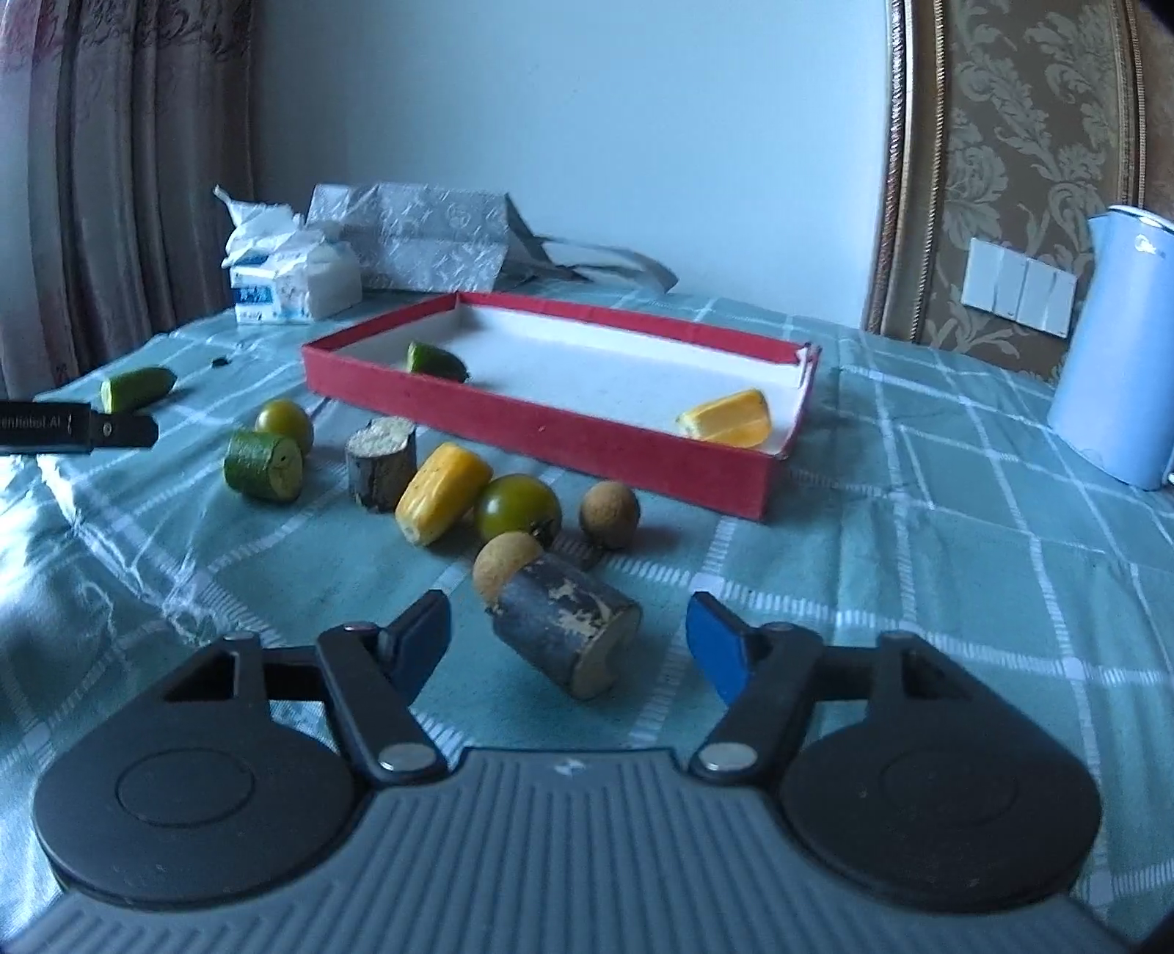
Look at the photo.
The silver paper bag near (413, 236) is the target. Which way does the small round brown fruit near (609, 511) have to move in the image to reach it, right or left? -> left
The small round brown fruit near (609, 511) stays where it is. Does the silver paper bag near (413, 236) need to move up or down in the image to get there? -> down
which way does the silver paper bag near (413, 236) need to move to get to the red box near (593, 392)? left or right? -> right
